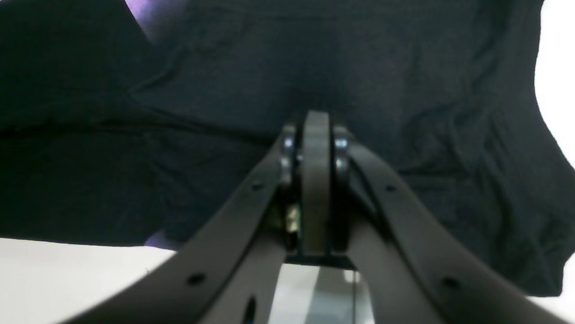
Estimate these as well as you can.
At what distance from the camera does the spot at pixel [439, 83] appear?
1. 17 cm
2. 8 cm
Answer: 1
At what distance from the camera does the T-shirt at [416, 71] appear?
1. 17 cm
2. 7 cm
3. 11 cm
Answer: 1
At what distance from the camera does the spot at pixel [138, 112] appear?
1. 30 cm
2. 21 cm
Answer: 2
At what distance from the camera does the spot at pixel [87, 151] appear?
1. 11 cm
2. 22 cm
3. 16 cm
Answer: 2
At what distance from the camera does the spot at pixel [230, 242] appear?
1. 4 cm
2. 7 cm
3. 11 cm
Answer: 2
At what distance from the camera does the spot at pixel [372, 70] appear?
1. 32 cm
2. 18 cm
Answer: 2
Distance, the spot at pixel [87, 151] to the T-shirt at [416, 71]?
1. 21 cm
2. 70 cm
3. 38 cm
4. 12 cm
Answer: 1
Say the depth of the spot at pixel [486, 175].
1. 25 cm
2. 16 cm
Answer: 2
